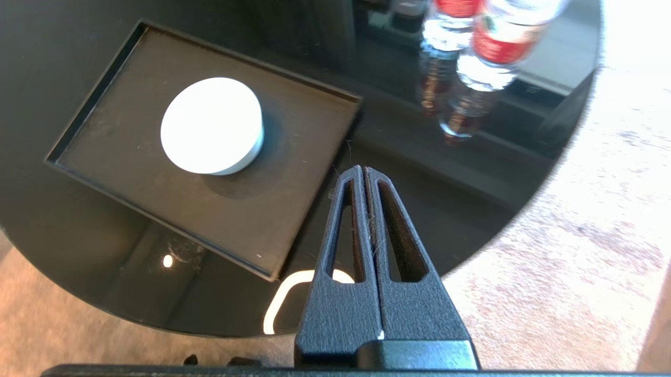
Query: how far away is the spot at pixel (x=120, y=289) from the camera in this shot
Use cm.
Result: Looks like 40.5 cm.
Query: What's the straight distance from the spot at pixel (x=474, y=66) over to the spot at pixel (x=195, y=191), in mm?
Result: Close to 365 mm.
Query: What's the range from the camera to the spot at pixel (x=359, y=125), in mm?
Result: It's 423 mm away.
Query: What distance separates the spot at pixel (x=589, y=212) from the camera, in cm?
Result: The spot at pixel (x=589, y=212) sits about 77.4 cm away.
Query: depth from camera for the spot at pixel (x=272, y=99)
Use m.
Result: 0.443 m, roughly.
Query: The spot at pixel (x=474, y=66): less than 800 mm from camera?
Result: yes
